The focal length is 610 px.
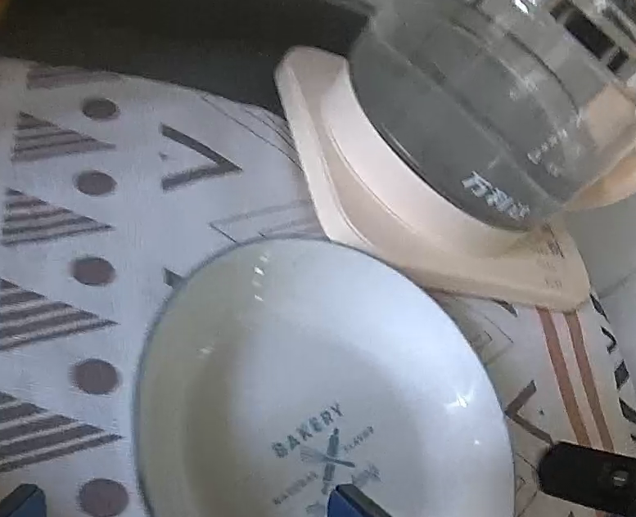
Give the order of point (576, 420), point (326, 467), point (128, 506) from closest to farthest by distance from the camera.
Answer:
1. point (128, 506)
2. point (326, 467)
3. point (576, 420)

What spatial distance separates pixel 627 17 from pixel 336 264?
17.2 centimetres

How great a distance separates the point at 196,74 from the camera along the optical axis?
32.7 centimetres

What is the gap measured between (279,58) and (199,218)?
0.150 meters

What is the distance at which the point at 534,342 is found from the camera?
14.64 inches

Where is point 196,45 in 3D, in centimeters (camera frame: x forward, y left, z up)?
(34.1, 6.6, 12.8)

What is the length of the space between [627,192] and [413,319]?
20.0 cm

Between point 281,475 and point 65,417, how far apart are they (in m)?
0.085

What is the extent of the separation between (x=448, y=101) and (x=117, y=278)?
0.544ft

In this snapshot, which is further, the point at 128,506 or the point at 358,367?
the point at 358,367

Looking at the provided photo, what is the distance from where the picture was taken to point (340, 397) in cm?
25.8

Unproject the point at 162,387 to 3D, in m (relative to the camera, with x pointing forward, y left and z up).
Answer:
(0.195, 0.052, -0.043)

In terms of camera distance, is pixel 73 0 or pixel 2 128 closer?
pixel 2 128

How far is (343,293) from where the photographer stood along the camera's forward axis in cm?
26.9

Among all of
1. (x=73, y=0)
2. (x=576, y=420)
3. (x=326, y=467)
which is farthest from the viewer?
(x=576, y=420)

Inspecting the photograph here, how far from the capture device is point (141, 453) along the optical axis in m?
0.174

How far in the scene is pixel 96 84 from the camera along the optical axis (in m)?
0.287

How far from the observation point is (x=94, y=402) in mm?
203

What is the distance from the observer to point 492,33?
0.814ft

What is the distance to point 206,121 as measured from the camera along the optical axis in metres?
0.310

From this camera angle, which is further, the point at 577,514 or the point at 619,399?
the point at 619,399

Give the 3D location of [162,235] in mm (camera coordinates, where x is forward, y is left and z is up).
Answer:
(260, 67, 11)

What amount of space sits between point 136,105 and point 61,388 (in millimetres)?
155
